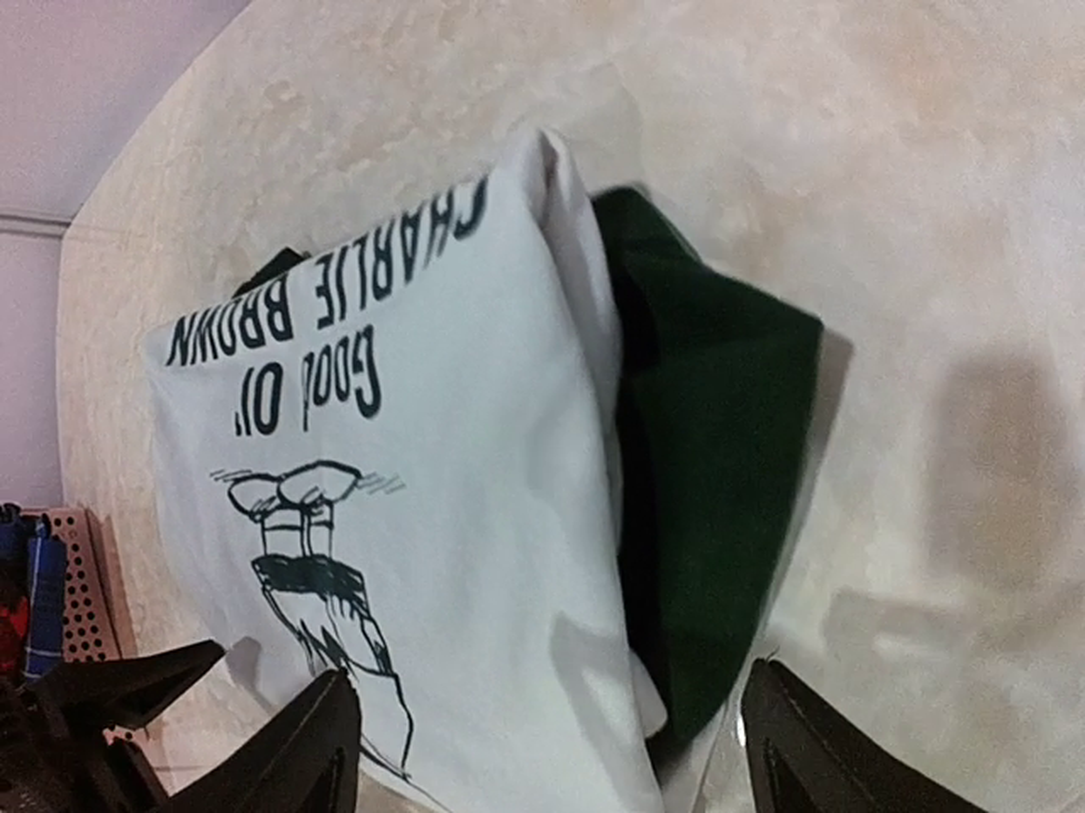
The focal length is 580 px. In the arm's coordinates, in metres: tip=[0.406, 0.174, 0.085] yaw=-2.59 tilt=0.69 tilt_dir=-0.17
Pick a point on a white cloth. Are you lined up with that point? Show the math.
White cloth: at (385, 464)
Where the gripper would land if lowered vertically: (660, 612)
Offset right in the picture: about -0.081 m
Offset up in the picture: about 0.036 m
Picture right, in the arm's axes = (cos(yaw), sin(yaw)) = (cos(-2.59), sin(-2.59)) = (-0.852, -0.524)
Picture up, in the arm's axes = (-sin(yaw), cos(yaw)) = (0.524, -0.852)
Move = offset right * picture right + offset up * picture up = -0.081 * (-0.852, -0.524) + 0.036 * (0.524, -0.852) = (0.088, 0.012) m
Target = tip + move = (0.406, 0.174) + (0.088, 0.012) = (0.494, 0.186) m
Length of the move = sqrt(0.088^2 + 0.012^2) = 0.089 m
Lined up (within 0.02 m)? 0.089 >= 0.02, so no
